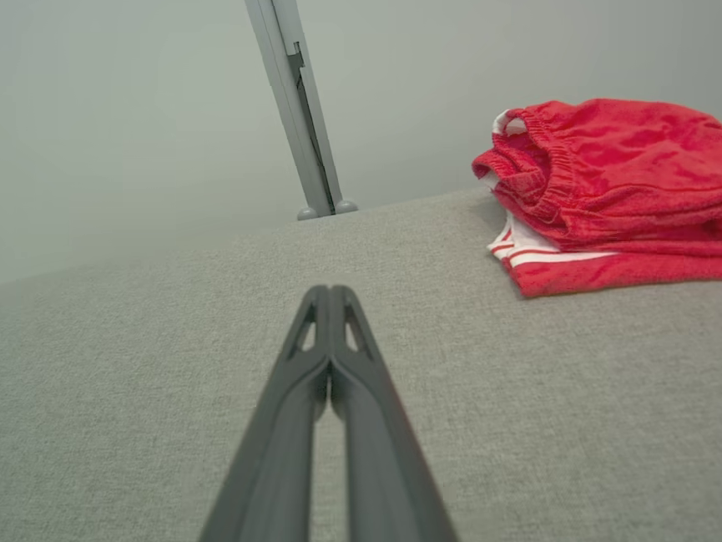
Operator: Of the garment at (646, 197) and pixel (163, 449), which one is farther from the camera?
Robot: the garment at (646, 197)
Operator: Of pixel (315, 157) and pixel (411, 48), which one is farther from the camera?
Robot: pixel (315, 157)
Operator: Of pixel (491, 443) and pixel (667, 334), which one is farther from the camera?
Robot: pixel (667, 334)
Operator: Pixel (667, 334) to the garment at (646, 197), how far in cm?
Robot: about 8.6cm
